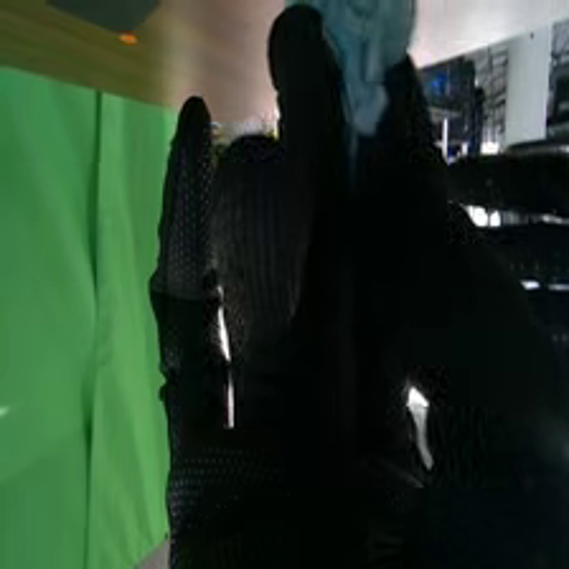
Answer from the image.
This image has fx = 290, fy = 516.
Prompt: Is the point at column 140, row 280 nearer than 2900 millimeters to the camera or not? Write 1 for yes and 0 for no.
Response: 1

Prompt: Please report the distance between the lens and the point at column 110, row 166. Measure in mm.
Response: 1048

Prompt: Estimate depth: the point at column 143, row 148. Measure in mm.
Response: 1154

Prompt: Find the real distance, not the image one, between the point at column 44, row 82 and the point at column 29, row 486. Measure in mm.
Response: 728

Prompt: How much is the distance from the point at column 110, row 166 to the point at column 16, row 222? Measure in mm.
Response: 288

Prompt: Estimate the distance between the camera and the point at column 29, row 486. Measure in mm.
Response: 929

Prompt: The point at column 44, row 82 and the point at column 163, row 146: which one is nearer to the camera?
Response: point at column 44, row 82

